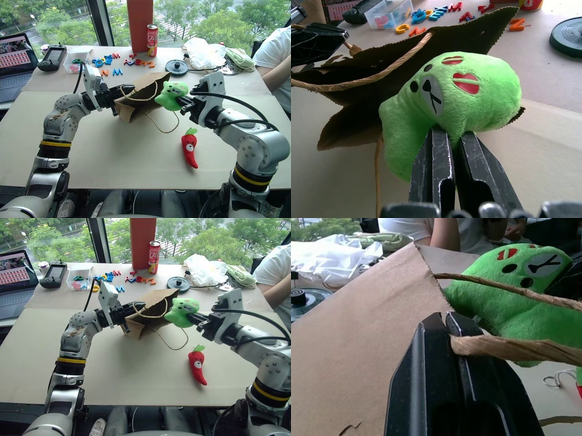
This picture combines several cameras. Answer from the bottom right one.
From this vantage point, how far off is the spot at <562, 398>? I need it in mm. 299 mm, roughly.
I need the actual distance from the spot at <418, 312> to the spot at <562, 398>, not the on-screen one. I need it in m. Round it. ~0.24 m
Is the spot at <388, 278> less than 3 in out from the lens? No.
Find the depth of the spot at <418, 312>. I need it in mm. 123 mm from the camera.
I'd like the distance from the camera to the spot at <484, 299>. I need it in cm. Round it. Around 16 cm.
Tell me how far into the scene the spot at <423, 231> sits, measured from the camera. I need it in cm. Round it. 88 cm, roughly.
